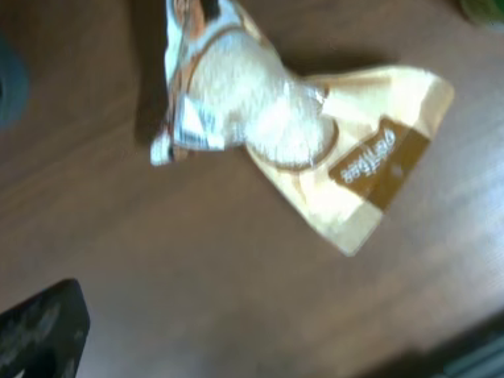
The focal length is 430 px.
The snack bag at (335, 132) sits 22.1 cm from the gripper's fingertips.
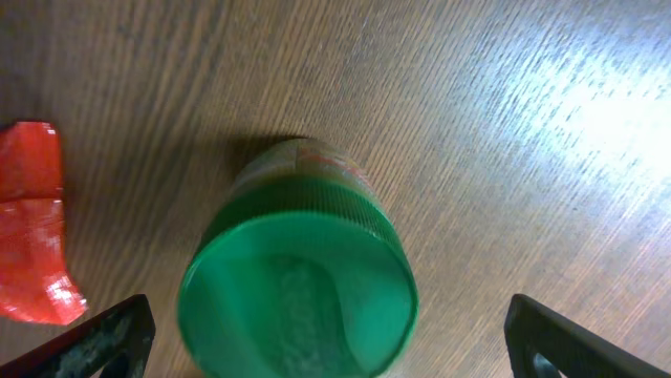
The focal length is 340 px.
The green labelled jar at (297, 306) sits 1.1 cm from the gripper's fingertips.
